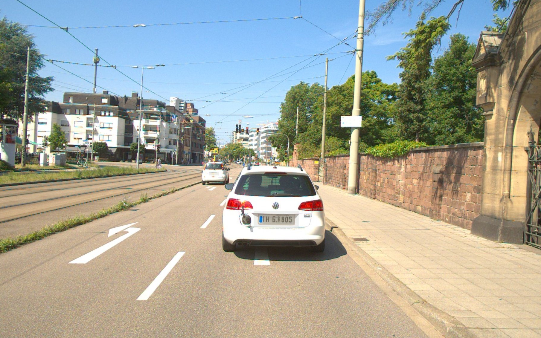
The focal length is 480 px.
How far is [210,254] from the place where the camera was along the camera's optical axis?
7.93 meters

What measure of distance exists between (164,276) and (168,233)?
3.84 meters

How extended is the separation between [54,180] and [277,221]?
2267 cm

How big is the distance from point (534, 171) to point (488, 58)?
261 cm

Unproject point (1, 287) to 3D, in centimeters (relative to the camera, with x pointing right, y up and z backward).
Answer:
(-323, -135, -582)

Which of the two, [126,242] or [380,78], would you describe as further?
[380,78]

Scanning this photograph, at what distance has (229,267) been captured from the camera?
702 cm

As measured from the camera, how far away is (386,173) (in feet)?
61.9

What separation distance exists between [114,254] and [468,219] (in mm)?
7622

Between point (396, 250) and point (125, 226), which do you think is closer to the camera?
point (396, 250)

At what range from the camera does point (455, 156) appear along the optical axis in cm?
1233

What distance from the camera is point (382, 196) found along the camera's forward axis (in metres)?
19.3

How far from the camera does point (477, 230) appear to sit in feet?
34.0

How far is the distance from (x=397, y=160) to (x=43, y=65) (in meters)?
60.3

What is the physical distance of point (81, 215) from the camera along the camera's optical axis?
38.3 feet

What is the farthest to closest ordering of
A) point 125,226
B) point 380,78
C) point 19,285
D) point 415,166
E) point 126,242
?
point 380,78
point 415,166
point 125,226
point 126,242
point 19,285

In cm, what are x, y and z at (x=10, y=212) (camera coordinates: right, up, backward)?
(-679, -109, -1264)

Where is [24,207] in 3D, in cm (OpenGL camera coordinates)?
(-698, -104, -1371)

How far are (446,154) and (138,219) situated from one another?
830 centimetres

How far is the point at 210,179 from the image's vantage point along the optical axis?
3391 centimetres

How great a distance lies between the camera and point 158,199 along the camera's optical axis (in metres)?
18.5

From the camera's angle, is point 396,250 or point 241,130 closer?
point 396,250

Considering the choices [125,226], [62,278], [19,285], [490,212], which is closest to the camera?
[19,285]
